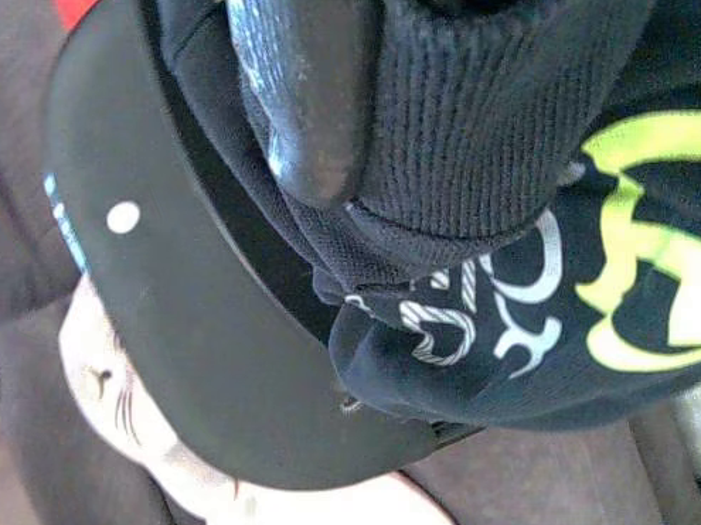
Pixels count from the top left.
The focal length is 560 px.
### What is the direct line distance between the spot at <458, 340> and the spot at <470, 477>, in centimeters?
47.0 cm.

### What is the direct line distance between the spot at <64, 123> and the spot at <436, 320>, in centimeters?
29.0 cm.

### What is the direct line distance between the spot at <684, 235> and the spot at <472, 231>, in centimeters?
3.9 cm.

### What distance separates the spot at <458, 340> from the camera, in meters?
0.170 m.

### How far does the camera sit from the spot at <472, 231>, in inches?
3.3 in.

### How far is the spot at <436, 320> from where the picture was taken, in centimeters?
17.6 cm.

